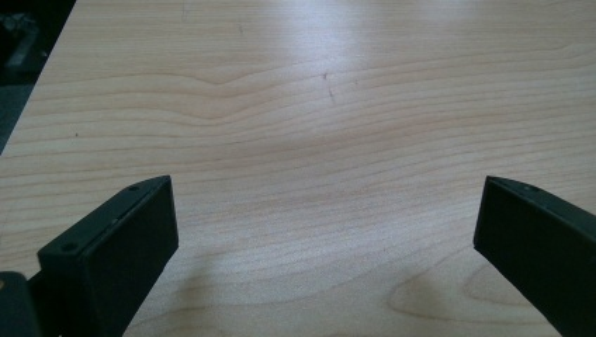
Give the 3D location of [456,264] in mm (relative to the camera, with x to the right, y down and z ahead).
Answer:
(58, 35, 111)

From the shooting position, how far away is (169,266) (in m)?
0.107

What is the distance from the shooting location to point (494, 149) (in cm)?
14.3

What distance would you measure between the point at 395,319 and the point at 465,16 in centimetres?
20.9

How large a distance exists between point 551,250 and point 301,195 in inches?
3.15

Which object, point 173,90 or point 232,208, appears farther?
point 173,90

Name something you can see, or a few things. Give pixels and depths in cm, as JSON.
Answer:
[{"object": "desk", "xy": [295, 106], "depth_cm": 15.3}]

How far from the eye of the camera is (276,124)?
14.6 centimetres

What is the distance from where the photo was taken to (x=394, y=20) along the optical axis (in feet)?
0.665

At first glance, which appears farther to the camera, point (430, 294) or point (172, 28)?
point (172, 28)

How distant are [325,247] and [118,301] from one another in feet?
0.224

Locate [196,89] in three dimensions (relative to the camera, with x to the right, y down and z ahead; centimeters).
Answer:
(-5.3, -4.1, 15.7)

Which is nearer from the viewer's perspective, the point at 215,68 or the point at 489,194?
the point at 489,194

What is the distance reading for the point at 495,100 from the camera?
0.162 m

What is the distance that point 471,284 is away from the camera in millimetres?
107

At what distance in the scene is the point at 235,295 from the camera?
0.102m

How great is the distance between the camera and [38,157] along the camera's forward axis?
130 millimetres

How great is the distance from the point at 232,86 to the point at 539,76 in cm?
17.5
